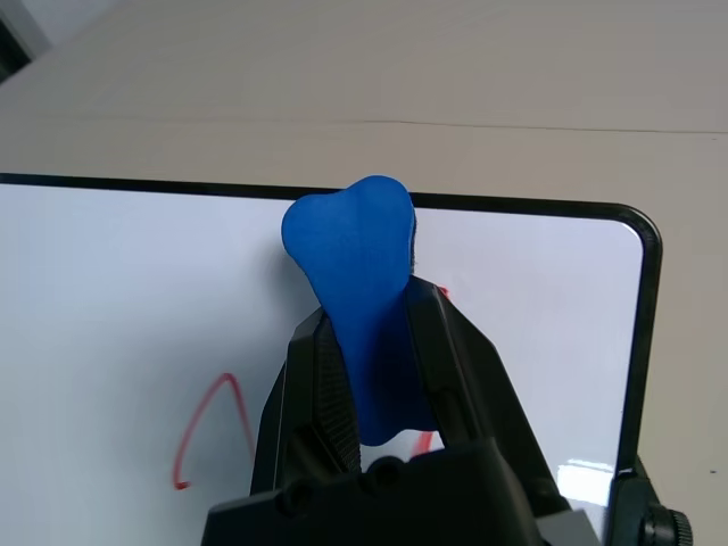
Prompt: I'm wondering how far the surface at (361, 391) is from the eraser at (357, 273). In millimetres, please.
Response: 34 millimetres

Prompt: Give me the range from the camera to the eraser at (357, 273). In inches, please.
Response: 4.9 inches

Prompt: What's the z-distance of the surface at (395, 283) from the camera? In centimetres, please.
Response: 12.4 centimetres

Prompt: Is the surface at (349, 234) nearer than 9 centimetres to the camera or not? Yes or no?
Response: No

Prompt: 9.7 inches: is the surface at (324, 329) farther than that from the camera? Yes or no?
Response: No

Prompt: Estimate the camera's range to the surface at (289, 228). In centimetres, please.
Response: 12.3 centimetres

